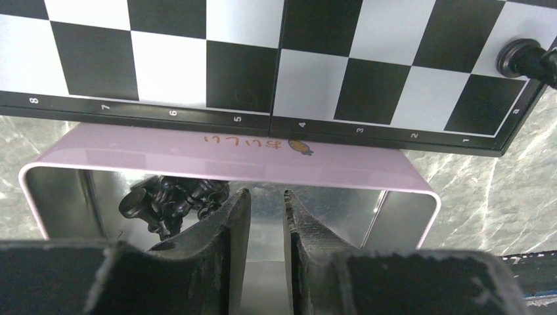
How much farther off is the spot at pixel x=256, y=270 than the spot at pixel x=430, y=32?
A: 10.2 centimetres B: 17.6 centimetres
-> A
Could you estimate how far the spot at pixel x=372, y=110 is from the camera?
A: 6.8 centimetres B: 31.5 centimetres C: 3.1 centimetres D: 14.6 centimetres
-> D
From the camera's point of view, which is nearer: the spot at pixel x=29, y=71 or the spot at pixel x=352, y=213?
A: the spot at pixel x=352, y=213 B: the spot at pixel x=29, y=71
-> B
